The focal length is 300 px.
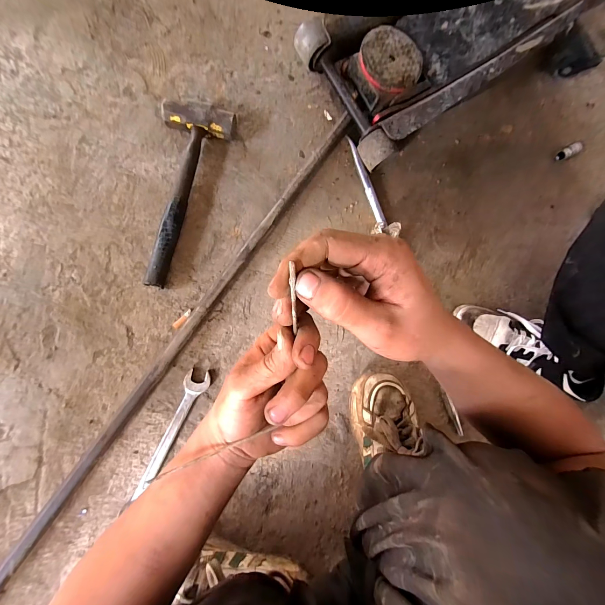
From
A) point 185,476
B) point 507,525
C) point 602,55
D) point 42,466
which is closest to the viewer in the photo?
point 507,525

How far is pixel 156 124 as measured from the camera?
1.726ft

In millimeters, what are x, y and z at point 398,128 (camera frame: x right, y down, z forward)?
(165, -297, 516)

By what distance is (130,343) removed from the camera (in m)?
0.485

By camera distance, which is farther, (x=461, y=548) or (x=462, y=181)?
(x=462, y=181)

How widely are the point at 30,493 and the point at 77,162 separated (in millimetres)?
521

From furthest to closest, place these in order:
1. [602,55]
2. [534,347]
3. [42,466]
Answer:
[602,55] > [534,347] > [42,466]

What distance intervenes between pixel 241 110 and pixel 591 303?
0.619 metres

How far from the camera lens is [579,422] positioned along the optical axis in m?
0.252

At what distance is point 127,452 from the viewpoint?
0.471 m

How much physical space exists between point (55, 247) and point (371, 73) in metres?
0.587

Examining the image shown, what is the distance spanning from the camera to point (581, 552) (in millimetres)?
115

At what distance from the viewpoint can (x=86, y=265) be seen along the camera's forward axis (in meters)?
0.485

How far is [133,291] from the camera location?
49.3 cm

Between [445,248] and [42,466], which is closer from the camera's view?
[42,466]

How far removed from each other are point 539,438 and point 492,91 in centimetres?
71.5

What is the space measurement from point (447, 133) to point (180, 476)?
0.723 meters

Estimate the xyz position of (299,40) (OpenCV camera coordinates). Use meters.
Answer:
(-0.006, -0.471, 0.541)

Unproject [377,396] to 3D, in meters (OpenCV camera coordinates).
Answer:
(0.120, 0.152, 0.484)

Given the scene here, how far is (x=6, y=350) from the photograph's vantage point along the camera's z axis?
0.457m

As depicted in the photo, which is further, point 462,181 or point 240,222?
point 462,181

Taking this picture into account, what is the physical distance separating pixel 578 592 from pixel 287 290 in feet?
0.556

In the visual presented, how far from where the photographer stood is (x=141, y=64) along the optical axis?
536 millimetres
